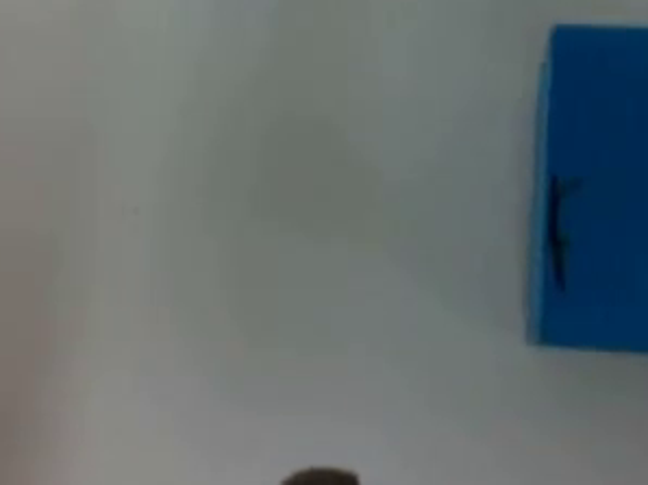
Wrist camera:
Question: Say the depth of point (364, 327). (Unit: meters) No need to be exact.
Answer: 0.27 meters from the camera.

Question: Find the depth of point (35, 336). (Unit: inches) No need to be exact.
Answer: Depth: 11 inches.

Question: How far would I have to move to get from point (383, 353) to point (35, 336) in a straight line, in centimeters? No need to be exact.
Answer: About 7 centimeters.

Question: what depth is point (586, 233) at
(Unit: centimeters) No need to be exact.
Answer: Its depth is about 21 centimeters.

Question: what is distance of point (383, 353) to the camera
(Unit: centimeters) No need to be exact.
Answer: Somewhere near 27 centimeters.

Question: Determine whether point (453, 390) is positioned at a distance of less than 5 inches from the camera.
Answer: no

